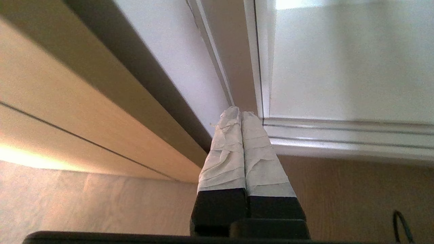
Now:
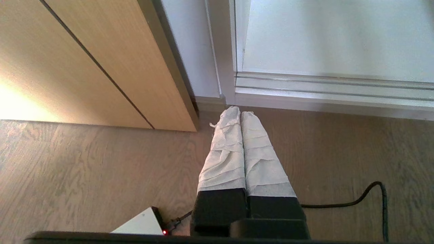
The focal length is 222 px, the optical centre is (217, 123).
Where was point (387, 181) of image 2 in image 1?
out of view
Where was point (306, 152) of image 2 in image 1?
[343, 209]
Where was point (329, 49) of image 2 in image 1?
[367, 88]
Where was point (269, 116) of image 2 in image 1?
[300, 165]
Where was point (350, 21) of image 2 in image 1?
[392, 52]
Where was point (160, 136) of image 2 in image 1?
[186, 188]
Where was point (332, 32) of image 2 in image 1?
[371, 67]
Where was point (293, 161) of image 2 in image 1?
[329, 219]
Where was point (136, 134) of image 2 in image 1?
[162, 185]
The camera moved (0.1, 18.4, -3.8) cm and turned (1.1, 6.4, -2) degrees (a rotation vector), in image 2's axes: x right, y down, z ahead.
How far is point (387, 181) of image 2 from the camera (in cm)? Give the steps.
In image 1: out of view, so can't triangulate
Depth by eye ≈ 65.5 cm
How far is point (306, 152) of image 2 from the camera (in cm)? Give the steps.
In image 1: (343, 209)
Lens distortion: small
Without the rotation = (343, 209) rotated by (-1.1, -6.4, 2) degrees = (310, 213)
Disparity in y = 213 − 152 = 61 px
Pixels from centre = 213 − 123 = 90 px
Depth = (focal length × move down − pixels from centre × move ahead) ÷ disparity = (222 × 18.4 − 90 × (-3.8)) ÷ 61 = (4084.8 − (-342)) ÷ 61 = 4426.8 ÷ 61 = 72.6 cm
